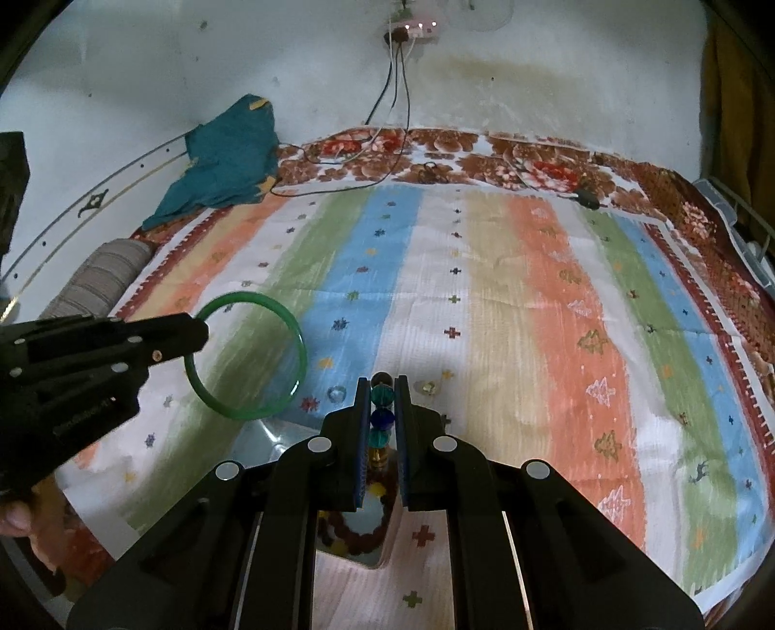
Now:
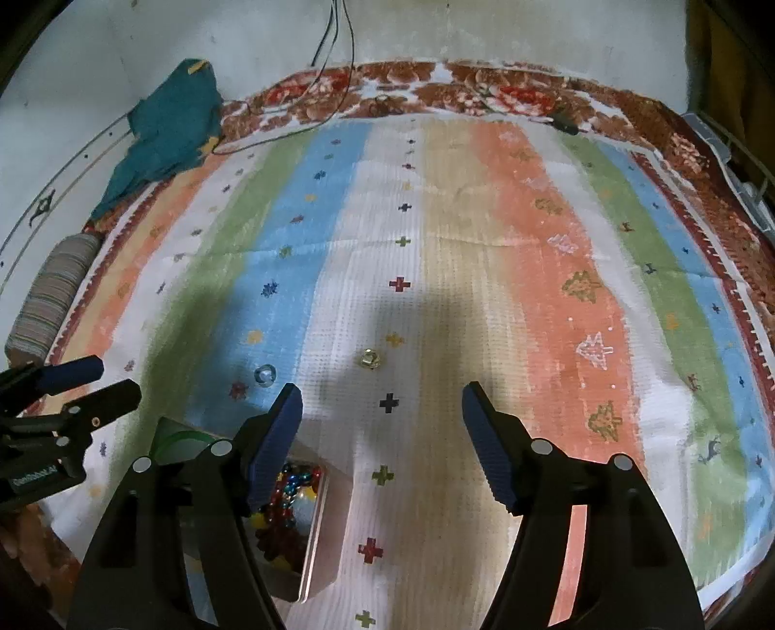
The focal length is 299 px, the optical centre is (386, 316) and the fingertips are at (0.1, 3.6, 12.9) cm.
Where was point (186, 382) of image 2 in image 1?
[256, 393]
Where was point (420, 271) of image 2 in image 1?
[468, 324]
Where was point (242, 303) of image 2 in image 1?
[313, 334]
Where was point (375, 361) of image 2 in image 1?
[433, 389]
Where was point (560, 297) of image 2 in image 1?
[575, 350]
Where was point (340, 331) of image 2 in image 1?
[403, 364]
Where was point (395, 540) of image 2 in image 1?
[445, 527]
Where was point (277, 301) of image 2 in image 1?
[347, 336]
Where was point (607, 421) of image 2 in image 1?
[609, 445]
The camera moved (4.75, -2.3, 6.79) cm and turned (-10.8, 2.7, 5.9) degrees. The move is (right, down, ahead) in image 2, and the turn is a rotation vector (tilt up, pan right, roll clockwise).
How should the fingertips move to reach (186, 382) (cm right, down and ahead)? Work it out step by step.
Same point in image 1: (256, 393)
Lens distortion: too large to triangulate
Depth ≈ 25.1 cm
Right of the camera ≈ -20.6 cm
Down from the camera ≈ 6.7 cm
From the fingertips = (right, down, depth) - fingertips = (-20.6, 6.7, 25.1) - (0.1, 3.6, 12.9) = (-20.7, 3.1, 12.2) cm
Between the fingers? no
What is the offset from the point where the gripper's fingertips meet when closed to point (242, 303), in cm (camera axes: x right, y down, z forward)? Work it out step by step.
Same point in image 1: (313, 334)
Lens distortion: too large to triangulate
Depth ≈ 30.5 cm
Right of the camera ≈ -16.1 cm
Down from the camera ≈ -1.5 cm
From the fingertips = (right, down, depth) - fingertips = (-16.1, -1.5, 30.5) - (0.1, 3.6, 12.9) = (-16.2, -5.1, 17.6) cm
Between the fingers? no
